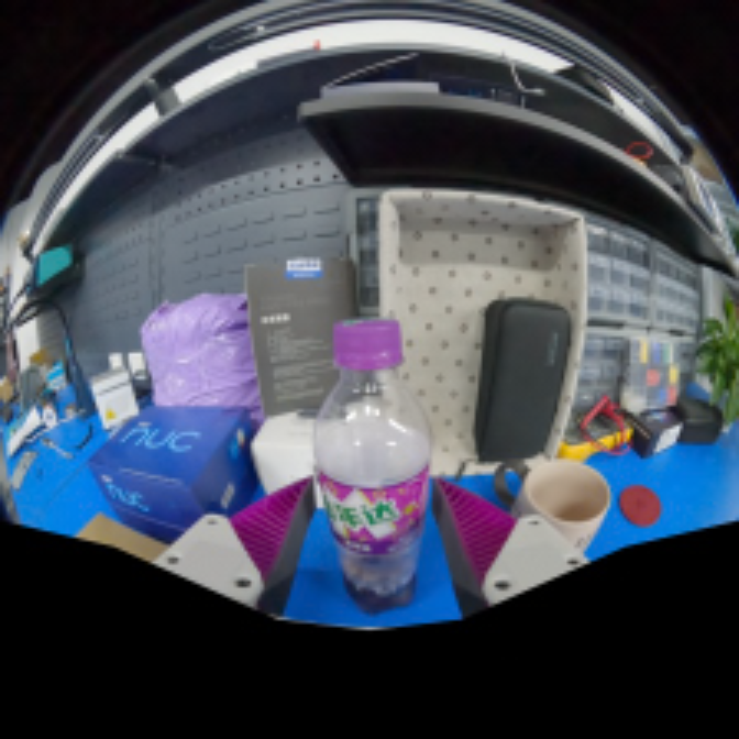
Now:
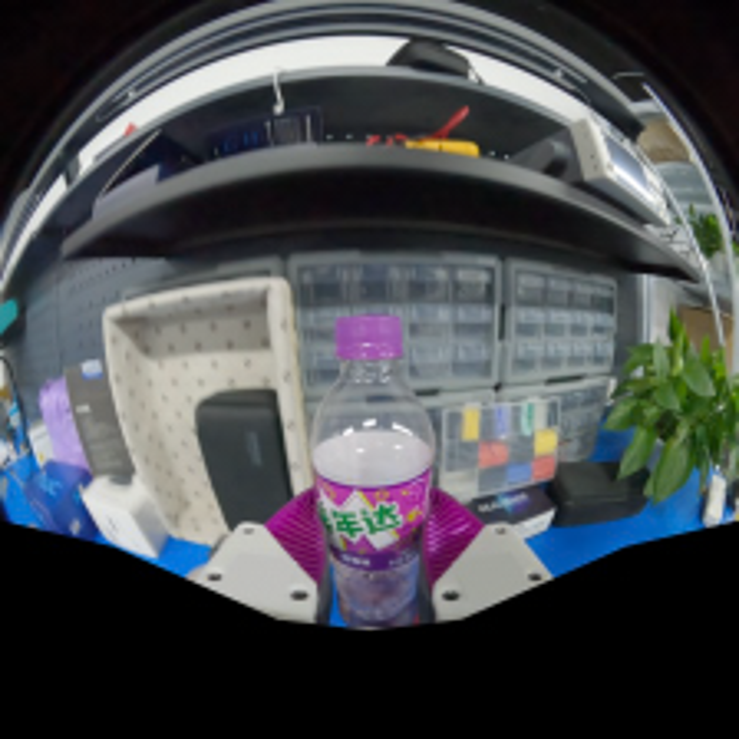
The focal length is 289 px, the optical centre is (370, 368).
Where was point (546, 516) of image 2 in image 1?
[677, 428]
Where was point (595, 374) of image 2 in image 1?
[689, 333]
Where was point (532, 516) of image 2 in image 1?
[672, 426]
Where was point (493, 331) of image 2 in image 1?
[648, 287]
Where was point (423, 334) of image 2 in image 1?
[617, 281]
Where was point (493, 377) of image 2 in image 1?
[647, 321]
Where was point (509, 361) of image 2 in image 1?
[655, 311]
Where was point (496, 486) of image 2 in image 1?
[653, 402]
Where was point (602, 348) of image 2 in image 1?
[691, 314]
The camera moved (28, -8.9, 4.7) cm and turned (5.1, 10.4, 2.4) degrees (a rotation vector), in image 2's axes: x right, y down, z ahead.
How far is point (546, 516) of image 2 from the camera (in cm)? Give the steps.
In image 1: (677, 428)
Lens distortion: too large to triangulate
Depth ≈ 30.6 cm
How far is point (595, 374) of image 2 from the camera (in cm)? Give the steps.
In image 1: (689, 333)
Lens distortion: too large to triangulate
Depth ≈ 40.6 cm
